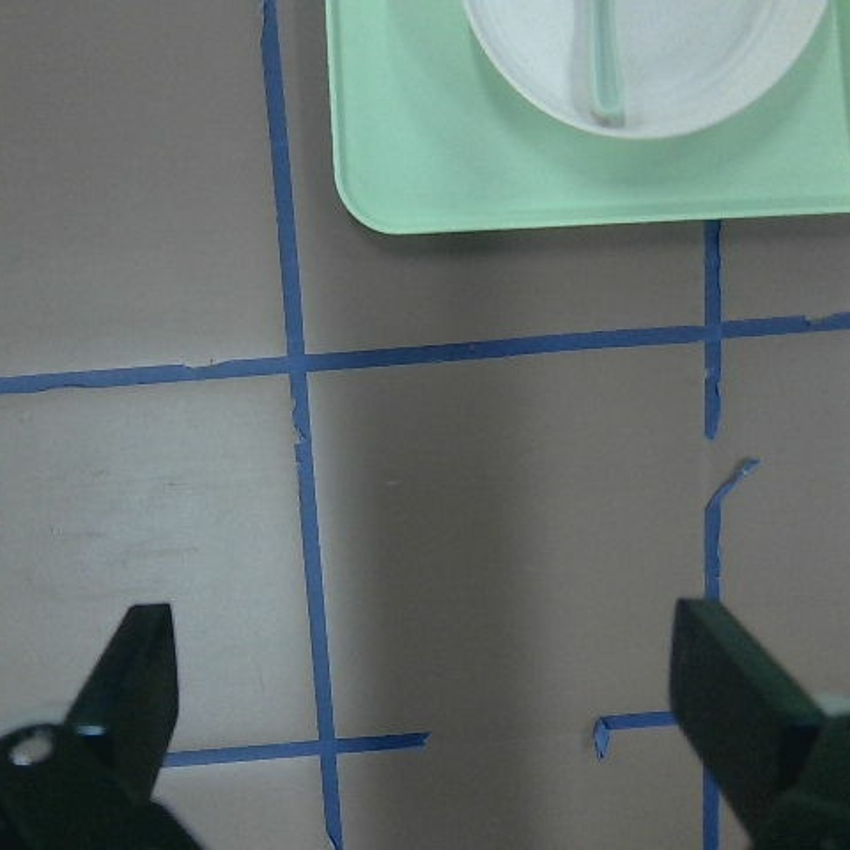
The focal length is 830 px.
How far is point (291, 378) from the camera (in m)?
0.475
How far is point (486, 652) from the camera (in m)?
0.503
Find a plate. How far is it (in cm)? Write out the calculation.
Location: (702, 54)
Endpoints: (498, 69), (788, 69)
Apparent size = 788 - 498 = 290 px
Real size ≈ 15.5 cm
Distance = focal length * real size / apparent size = 830 * 15.5 / 290 = 44.4 cm
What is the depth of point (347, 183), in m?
0.456
